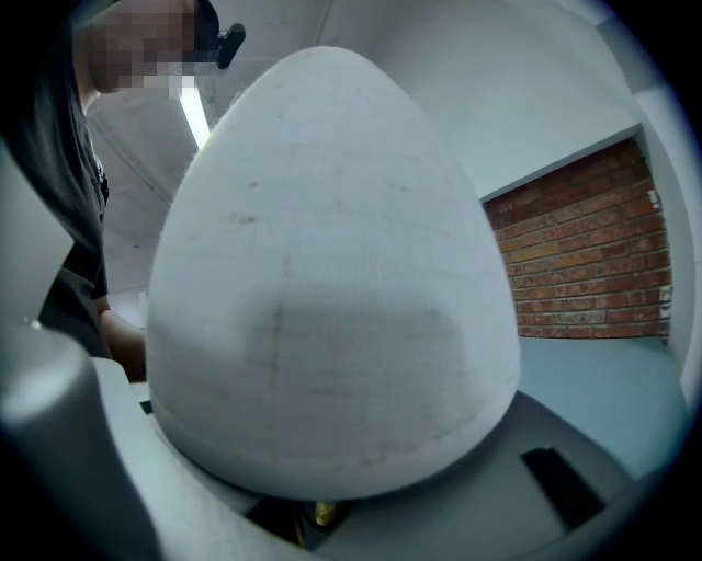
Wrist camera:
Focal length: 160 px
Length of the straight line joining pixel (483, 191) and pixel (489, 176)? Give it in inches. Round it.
3 in
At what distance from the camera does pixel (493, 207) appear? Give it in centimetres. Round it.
64 cm
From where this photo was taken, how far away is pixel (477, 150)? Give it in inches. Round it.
20 in
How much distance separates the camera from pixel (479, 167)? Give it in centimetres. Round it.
54 cm
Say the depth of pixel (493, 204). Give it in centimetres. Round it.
63 cm
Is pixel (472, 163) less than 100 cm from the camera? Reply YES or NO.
YES
